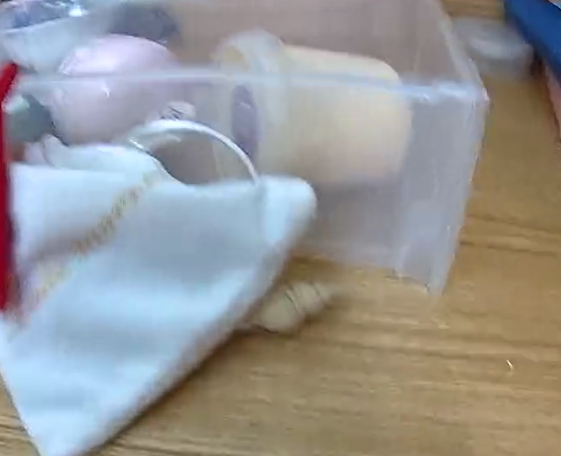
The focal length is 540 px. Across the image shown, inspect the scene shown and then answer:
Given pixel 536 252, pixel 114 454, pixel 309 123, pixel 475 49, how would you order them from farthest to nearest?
pixel 475 49, pixel 536 252, pixel 309 123, pixel 114 454

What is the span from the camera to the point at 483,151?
280mm

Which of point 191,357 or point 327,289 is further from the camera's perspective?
point 327,289

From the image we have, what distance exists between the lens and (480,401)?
155 millimetres

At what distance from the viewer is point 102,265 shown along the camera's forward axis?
146 mm

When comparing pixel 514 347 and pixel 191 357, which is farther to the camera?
pixel 514 347

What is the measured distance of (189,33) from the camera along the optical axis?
308 mm

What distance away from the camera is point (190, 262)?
0.149 metres

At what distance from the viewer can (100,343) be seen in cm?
14.4

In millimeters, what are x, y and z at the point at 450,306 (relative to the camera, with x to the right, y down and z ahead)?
(62, 25, 187)

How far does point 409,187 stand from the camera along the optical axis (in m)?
0.171

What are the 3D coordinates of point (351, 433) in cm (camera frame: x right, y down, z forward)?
(2.2, 5.7, 14.6)

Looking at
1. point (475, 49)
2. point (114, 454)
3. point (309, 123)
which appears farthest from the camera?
point (475, 49)

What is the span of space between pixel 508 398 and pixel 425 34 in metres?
0.173

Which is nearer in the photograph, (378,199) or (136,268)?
(136,268)

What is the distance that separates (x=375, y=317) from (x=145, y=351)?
0.263 ft

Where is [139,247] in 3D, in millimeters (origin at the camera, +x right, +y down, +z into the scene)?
(-39, 5, 146)

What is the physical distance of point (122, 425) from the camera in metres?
0.140

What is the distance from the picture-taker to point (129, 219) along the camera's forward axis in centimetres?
14.4

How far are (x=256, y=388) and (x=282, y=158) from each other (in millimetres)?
73

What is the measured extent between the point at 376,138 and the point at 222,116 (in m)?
0.047

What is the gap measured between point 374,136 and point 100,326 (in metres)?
0.099
